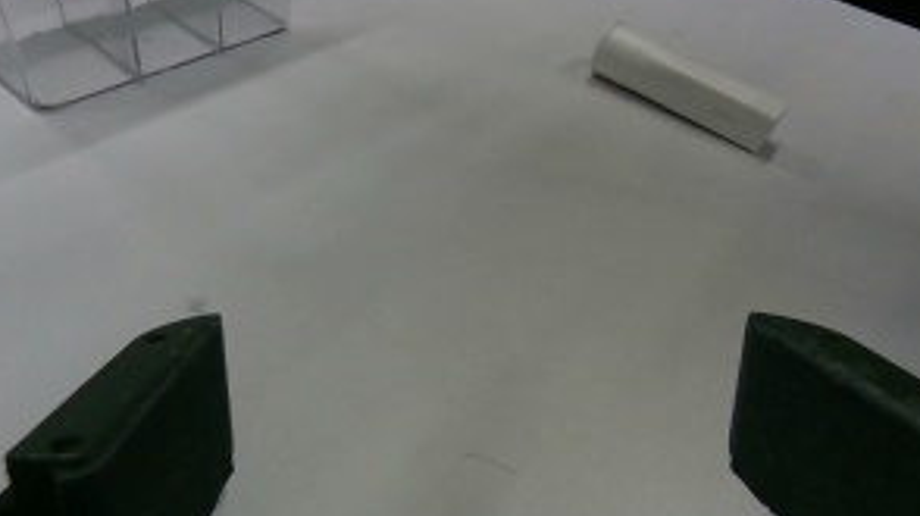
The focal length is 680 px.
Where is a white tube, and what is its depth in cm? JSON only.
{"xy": [633, 60], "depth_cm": 31.7}
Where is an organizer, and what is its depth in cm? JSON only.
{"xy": [95, 7], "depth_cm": 24.8}
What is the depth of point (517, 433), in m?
0.188
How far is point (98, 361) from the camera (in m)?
0.186
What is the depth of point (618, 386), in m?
0.204
